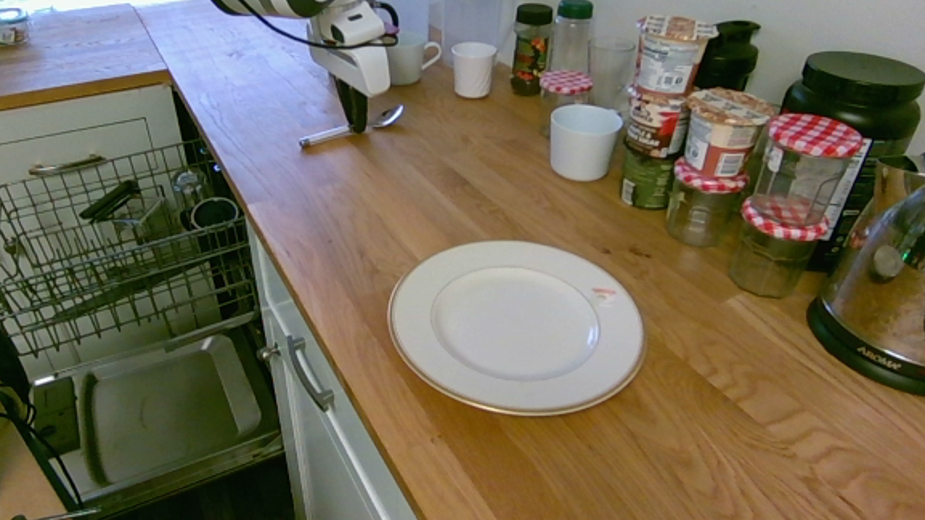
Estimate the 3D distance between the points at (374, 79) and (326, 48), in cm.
13.1
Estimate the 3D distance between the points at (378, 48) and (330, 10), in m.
0.086
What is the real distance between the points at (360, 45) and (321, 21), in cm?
6.6
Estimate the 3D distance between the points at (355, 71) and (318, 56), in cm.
13.7
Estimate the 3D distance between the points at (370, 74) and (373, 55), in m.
0.027
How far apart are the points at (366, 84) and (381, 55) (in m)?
0.046
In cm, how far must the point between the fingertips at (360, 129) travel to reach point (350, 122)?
1.9
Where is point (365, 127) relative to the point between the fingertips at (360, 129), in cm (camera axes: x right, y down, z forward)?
1.0, 0.0, -2.0
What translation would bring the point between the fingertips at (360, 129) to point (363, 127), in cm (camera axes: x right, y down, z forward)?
0.7, 0.0, -2.1
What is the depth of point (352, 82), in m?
0.942
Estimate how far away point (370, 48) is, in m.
0.886
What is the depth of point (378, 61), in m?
0.893
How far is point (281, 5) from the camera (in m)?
0.797
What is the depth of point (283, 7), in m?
0.799
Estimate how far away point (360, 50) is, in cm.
88.1
